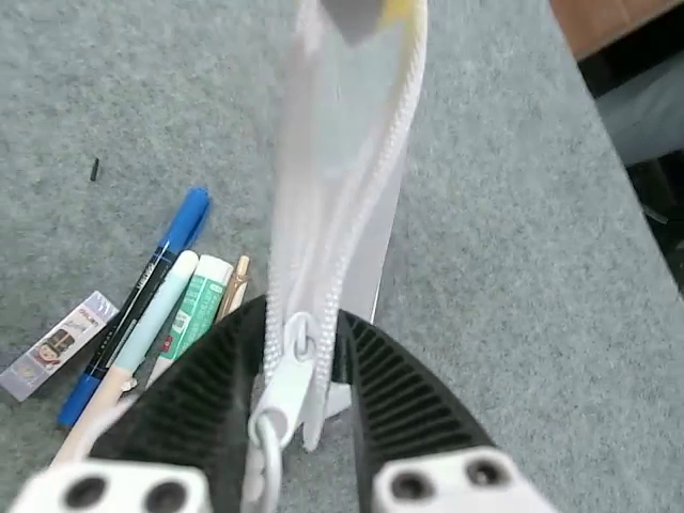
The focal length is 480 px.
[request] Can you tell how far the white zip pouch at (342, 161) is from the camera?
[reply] 5.0 inches
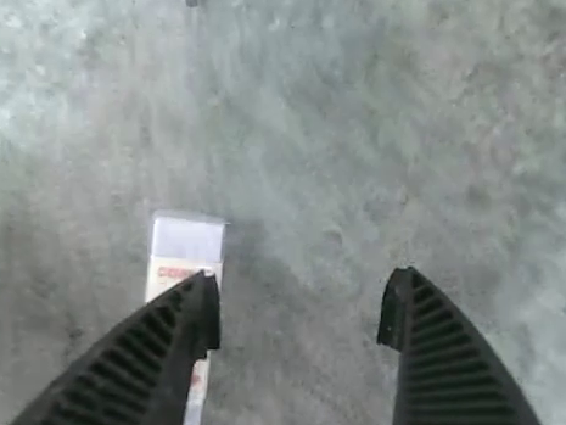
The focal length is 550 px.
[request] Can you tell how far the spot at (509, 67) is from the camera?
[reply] 4.9 inches
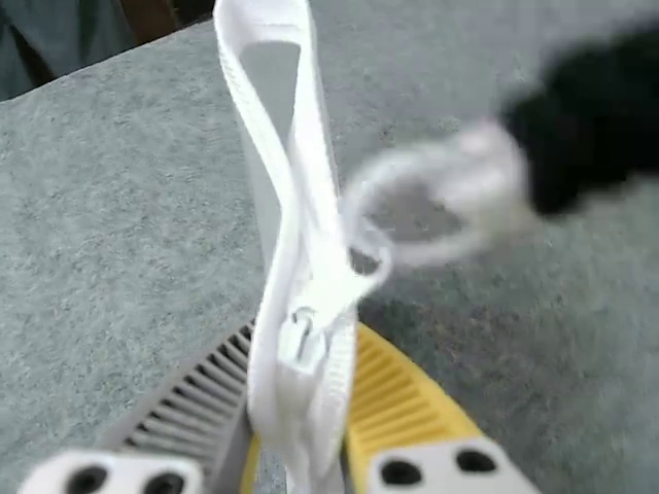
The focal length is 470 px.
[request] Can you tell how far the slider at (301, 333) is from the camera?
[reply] 3.5 inches
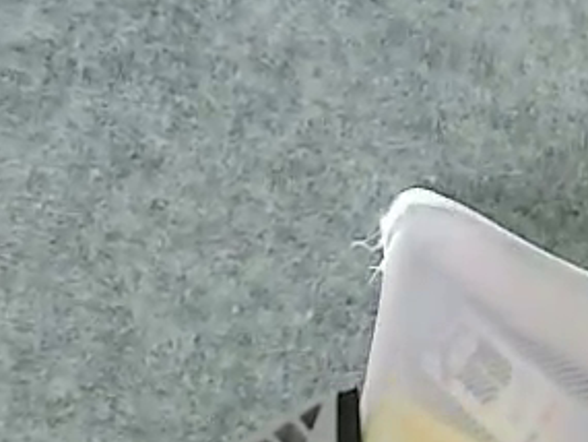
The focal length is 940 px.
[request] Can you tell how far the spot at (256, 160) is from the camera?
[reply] 8.8 inches
